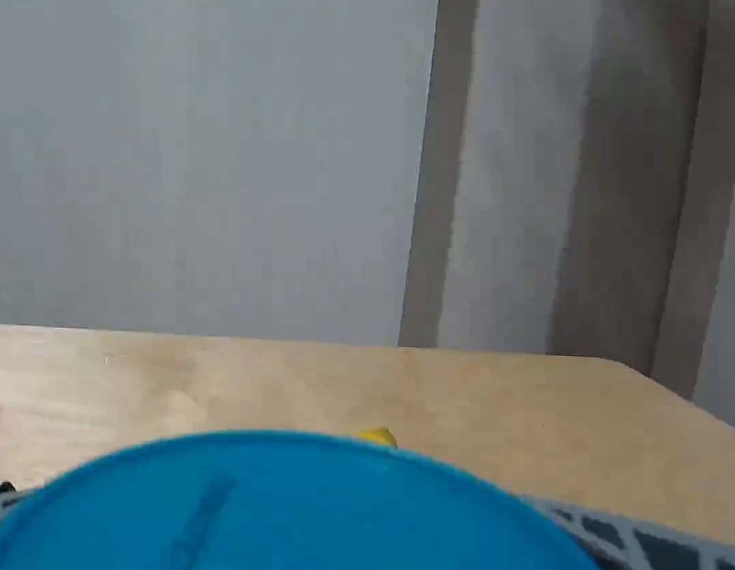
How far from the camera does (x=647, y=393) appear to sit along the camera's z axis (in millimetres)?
451

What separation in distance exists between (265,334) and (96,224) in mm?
478

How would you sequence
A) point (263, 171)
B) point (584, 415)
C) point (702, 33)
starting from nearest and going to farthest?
point (584, 415)
point (263, 171)
point (702, 33)

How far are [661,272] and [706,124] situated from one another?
0.399m

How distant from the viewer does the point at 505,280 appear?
1.731 meters

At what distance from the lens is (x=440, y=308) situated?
67.13 inches

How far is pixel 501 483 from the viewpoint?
299 mm

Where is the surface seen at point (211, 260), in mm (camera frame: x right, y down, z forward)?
(-320, -53, 1365)

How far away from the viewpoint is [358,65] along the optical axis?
1.363 metres

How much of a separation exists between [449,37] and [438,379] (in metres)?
1.333

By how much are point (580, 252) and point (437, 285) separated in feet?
1.287

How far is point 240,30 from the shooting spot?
4.251 ft

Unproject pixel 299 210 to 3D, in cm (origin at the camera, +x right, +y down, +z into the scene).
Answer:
(-13.8, -15.8, 138.8)

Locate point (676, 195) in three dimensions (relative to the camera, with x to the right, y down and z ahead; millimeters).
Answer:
(829, -241, 1802)

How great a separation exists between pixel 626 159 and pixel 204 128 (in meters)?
1.085

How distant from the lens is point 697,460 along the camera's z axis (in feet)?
1.147

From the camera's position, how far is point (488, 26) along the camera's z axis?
1.603 meters

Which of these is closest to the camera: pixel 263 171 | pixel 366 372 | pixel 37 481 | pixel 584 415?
pixel 37 481

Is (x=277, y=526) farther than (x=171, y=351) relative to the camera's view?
No

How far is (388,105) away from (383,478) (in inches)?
53.71

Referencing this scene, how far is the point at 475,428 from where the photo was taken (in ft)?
1.181

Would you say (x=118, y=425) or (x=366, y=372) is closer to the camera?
(x=118, y=425)
